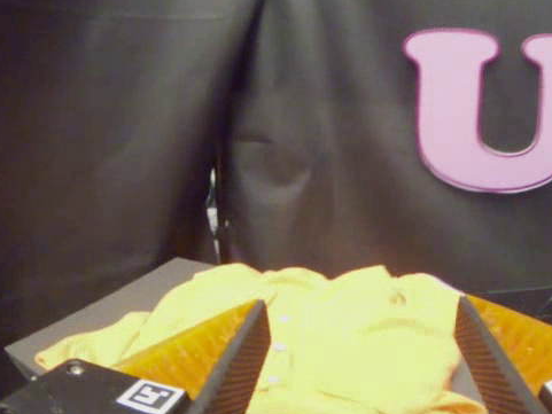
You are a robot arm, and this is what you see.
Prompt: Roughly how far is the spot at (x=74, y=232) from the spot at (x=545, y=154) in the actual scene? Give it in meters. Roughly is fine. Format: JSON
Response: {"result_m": 0.68}

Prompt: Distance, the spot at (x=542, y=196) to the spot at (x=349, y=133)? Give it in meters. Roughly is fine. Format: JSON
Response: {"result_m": 0.34}

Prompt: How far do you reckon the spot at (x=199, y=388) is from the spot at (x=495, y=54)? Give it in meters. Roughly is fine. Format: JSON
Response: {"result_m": 0.60}

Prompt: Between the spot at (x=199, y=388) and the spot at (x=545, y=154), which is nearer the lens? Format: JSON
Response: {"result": "spot at (x=199, y=388)"}

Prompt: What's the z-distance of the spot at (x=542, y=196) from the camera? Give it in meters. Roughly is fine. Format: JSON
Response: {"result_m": 0.49}

